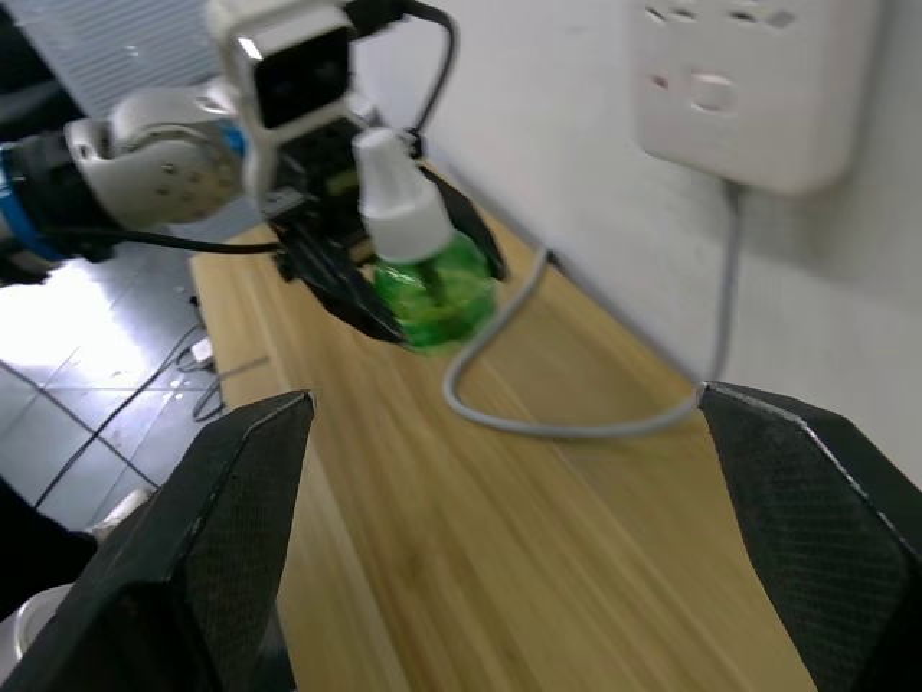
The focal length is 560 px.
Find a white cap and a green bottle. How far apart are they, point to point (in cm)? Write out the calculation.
White cap: pixel (401, 208), depth ≈ 19.5 cm
Green bottle: pixel (434, 280), depth ≈ 21.1 cm
Offset in the image plane ≈ 2.6 cm
Depth offset = 21.1 − 19.5 = 1.6 cm
Total distance = √(offset in the image plane² + depth offset²) = √(2.6² + 1.6²) = 3.1 cm
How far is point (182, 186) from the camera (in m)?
0.286
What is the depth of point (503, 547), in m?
0.334
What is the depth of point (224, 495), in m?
0.067
